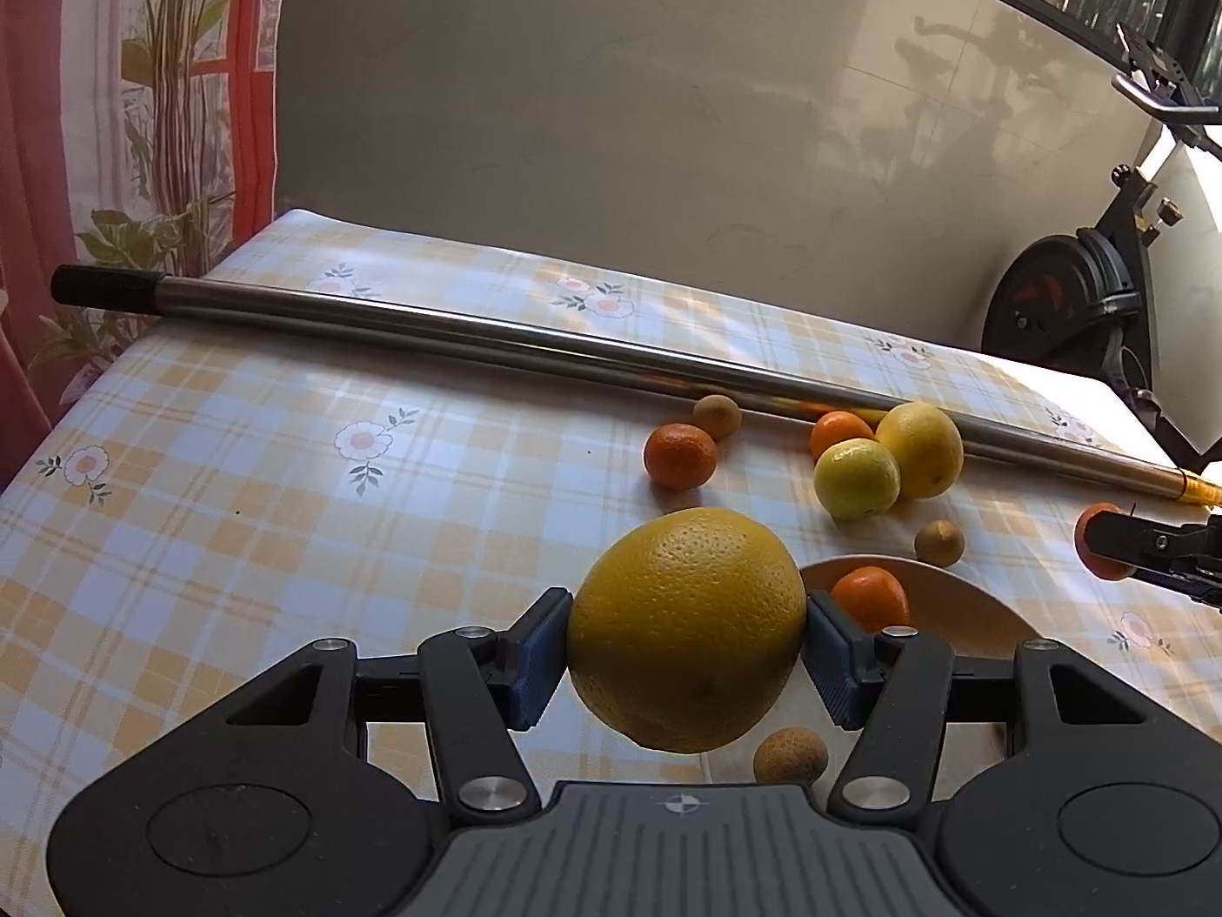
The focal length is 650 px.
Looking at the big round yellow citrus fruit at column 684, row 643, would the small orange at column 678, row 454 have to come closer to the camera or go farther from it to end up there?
closer
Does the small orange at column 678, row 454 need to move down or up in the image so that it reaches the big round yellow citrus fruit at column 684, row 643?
down
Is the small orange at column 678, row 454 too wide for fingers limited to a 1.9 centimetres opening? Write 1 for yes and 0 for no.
1
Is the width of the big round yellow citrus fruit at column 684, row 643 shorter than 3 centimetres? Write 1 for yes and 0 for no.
0
